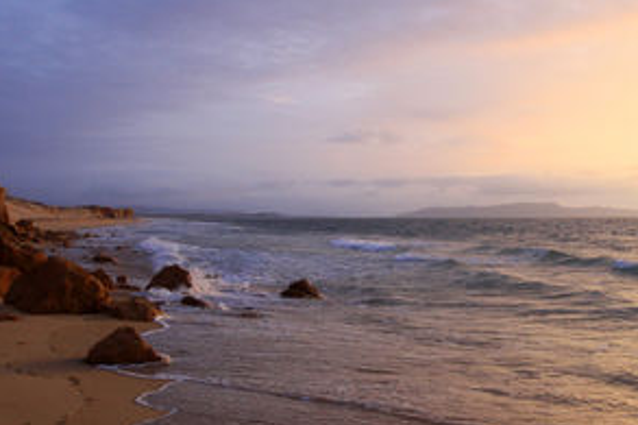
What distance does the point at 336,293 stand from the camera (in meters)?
18.0

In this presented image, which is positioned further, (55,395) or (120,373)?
(120,373)

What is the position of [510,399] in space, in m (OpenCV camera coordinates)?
(1.94, 1.88, 6.69)

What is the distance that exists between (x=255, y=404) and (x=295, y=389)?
0.72 metres

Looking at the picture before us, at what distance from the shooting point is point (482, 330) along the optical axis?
38.2 ft

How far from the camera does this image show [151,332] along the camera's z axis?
1071cm

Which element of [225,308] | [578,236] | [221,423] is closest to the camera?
[221,423]

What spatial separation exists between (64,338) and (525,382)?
5900mm

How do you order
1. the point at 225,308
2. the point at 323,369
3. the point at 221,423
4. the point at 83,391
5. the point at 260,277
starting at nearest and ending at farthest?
the point at 221,423, the point at 83,391, the point at 323,369, the point at 225,308, the point at 260,277

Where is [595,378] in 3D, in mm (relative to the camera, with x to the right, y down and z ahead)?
(3275, 1962, 7686)

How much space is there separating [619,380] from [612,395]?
0.80 meters

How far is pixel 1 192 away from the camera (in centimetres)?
5572

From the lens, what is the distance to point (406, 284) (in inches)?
796

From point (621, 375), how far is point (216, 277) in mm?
15183

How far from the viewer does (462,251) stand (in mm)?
37099

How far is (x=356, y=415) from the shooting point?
613 cm

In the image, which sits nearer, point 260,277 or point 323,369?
point 323,369

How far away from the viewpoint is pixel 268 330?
11.3m

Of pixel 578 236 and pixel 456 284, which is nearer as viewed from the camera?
pixel 456 284

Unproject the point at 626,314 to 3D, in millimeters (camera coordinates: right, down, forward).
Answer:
(6220, 2089, 13037)

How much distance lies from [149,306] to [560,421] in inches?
306

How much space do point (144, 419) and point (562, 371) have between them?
4838 millimetres

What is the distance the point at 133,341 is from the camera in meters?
8.43
